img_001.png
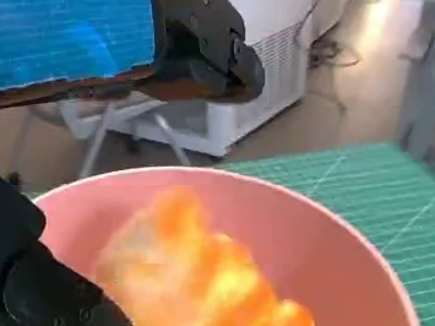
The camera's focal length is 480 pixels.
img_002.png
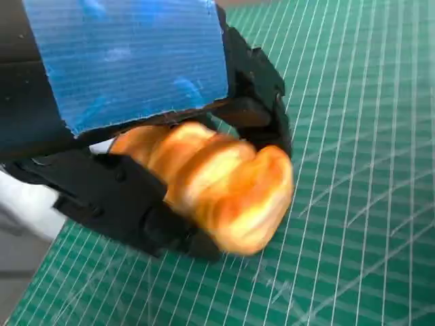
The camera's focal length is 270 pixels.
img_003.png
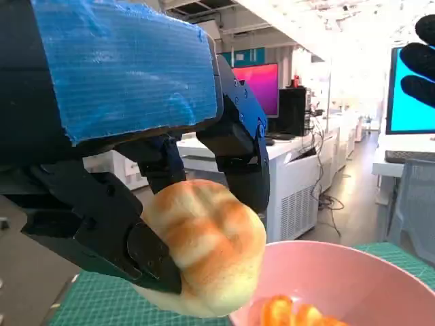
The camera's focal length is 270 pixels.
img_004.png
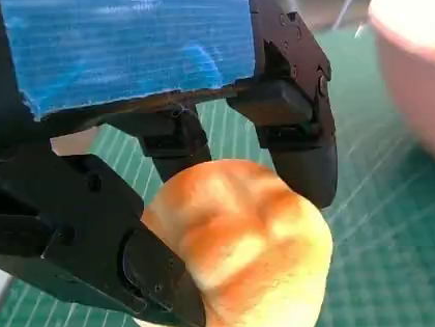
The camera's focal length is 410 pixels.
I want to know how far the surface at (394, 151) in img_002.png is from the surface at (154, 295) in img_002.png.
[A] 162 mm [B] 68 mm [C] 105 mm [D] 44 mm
[A]
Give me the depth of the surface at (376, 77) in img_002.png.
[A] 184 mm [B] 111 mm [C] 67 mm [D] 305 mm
[A]
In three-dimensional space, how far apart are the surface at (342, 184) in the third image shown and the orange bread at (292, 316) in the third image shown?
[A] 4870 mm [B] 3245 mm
[B]
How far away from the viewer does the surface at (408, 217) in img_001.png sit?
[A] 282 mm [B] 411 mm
[B]
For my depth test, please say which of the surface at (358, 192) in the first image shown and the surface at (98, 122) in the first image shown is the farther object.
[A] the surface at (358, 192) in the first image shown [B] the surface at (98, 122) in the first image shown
[B]
